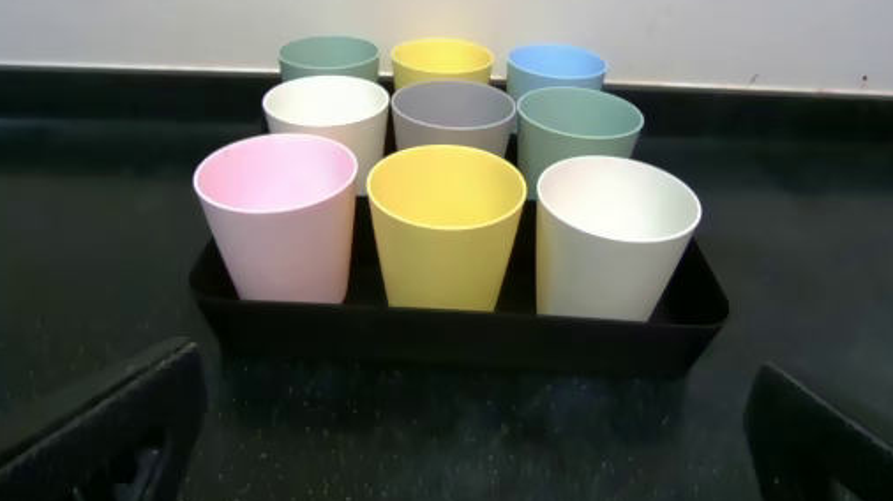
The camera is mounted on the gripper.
<question>How broad is the pink cup at (272,182) in centimeters?</question>
<answer>6.6 centimeters</answer>
<question>Is the white cup at (618,207)'s width under 14 centimeters? Yes or no?</question>
<answer>yes</answer>
<question>Before the grasp: does the yellow cup at (445,189) fit within a 3 centimeters grip aperture? Yes or no?</question>
<answer>no</answer>
